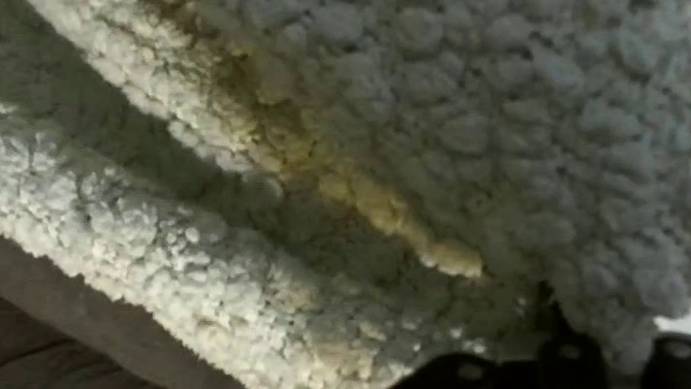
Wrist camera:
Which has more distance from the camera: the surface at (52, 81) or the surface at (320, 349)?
The surface at (52, 81).
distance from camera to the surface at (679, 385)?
4.3 inches.
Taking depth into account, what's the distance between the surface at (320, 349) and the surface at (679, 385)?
3.6 inches.
